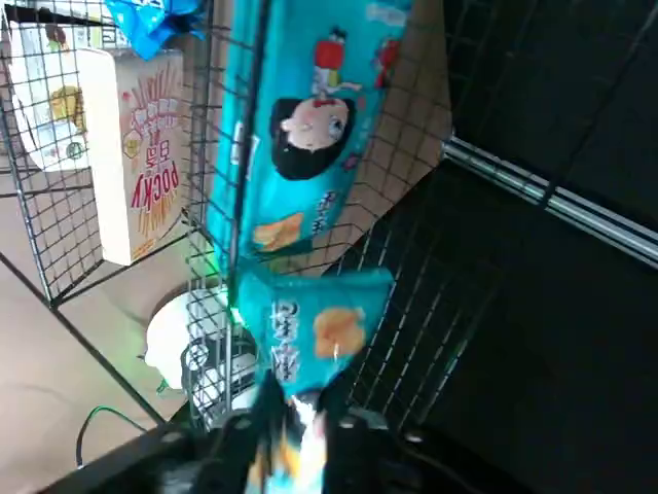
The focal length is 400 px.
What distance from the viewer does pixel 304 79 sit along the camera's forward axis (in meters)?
0.111

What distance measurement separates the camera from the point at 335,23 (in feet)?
0.353

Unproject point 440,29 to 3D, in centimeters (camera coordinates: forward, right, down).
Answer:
(69.2, 19.3, -38.4)

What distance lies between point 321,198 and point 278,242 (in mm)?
23

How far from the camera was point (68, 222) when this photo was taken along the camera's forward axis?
466mm

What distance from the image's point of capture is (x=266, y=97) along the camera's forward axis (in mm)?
110

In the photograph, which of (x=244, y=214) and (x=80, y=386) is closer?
(x=244, y=214)

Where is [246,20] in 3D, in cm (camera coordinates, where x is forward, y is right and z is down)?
(10.7, -2.3, -6.2)

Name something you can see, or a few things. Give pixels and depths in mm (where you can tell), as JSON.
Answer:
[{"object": "crinkly teal-blue chips packet", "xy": [314, 334], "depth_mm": 132}, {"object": "black wire basket", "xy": [78, 248]}]

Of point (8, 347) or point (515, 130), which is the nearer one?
point (8, 347)

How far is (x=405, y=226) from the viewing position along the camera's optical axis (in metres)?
0.864

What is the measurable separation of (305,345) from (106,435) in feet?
2.502

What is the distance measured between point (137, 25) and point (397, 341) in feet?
2.193

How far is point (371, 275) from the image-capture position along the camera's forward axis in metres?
0.141

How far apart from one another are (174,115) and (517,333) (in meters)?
0.648

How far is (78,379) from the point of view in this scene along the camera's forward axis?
603 millimetres

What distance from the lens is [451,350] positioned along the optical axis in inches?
28.65

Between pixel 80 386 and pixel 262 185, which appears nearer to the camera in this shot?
pixel 262 185
